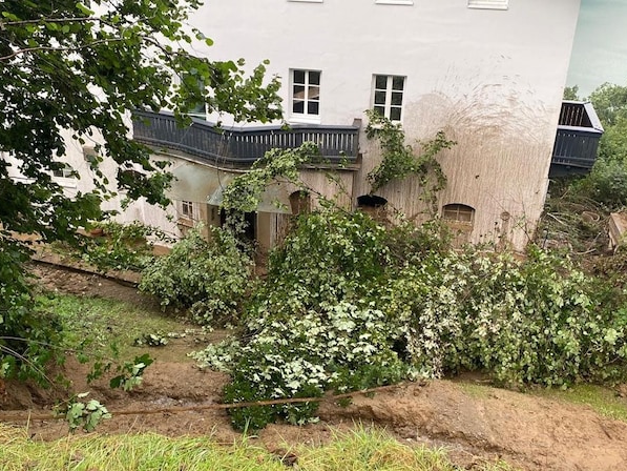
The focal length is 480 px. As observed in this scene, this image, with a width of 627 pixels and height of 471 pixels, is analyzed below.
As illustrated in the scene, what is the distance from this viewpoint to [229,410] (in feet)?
17.5

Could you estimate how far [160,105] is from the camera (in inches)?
188

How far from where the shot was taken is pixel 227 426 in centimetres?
513

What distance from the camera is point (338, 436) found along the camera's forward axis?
4.54m

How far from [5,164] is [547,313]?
23.2ft

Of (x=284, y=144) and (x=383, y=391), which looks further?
(x=284, y=144)

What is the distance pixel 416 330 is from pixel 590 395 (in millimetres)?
2383

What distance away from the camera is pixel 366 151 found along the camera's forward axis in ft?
43.6

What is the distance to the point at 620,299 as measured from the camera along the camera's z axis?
298 inches

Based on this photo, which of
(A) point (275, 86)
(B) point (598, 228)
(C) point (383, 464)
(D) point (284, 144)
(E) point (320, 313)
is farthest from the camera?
(B) point (598, 228)

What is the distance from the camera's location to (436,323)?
7123mm

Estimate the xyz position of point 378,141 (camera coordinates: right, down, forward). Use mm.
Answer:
(1732, -2524, 13079)

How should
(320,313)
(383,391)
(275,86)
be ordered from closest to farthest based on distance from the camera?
(275,86)
(383,391)
(320,313)

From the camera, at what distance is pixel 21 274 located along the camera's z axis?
4.05 m

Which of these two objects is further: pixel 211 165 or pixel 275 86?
pixel 211 165

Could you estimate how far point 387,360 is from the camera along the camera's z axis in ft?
20.5

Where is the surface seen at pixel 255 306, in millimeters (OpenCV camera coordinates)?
(-967, 1178, 7982)

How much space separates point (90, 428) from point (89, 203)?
2168 millimetres

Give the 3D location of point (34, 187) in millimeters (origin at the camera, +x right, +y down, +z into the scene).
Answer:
(-2523, -432, 4224)

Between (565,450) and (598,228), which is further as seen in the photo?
(598,228)

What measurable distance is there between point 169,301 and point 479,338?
629cm

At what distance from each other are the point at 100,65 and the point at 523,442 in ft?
18.0

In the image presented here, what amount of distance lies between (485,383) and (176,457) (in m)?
5.11
